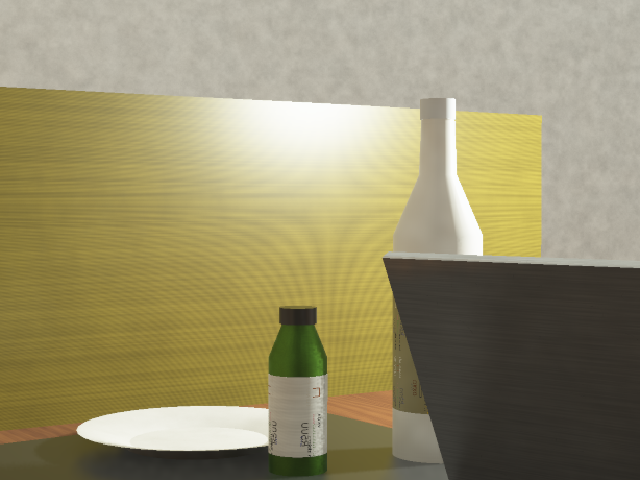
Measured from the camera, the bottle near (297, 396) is 95.4 cm away.
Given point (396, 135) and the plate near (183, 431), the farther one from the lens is point (396, 135).
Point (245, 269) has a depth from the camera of 145.7 cm.
